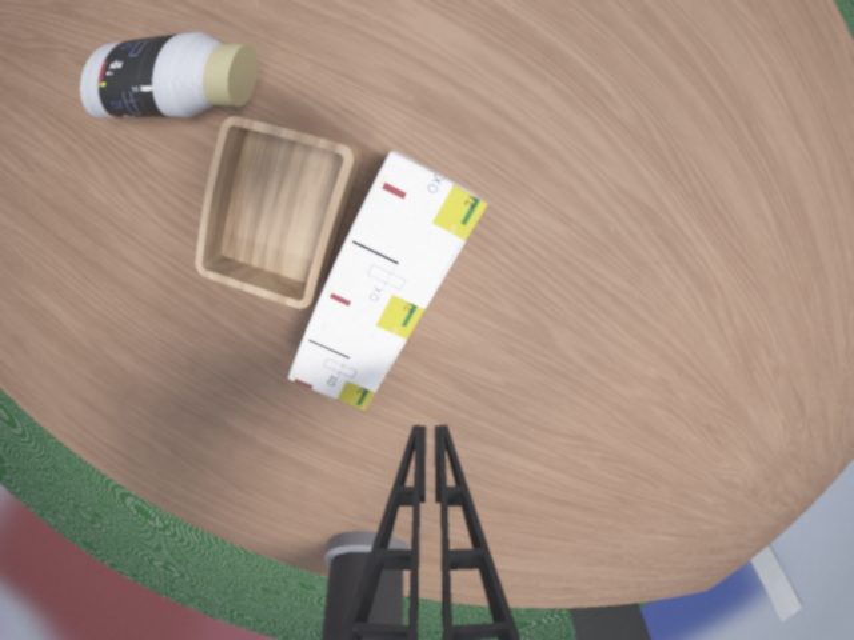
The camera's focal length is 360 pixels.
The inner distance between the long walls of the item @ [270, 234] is 5.7 centimeters.
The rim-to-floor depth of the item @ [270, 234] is 2.2 centimeters.
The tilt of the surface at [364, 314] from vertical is 90 deg.
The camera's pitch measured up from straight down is 28 deg.
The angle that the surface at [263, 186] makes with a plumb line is 90 deg.
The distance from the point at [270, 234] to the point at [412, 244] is 8.4 centimeters.
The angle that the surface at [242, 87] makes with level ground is 90 deg.
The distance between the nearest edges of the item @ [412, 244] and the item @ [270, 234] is 0.4 centimeters.
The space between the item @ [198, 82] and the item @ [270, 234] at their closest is 0.5 centimeters.
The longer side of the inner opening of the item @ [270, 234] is 7.2 centimeters.
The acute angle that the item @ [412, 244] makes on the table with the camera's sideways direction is 61 deg.
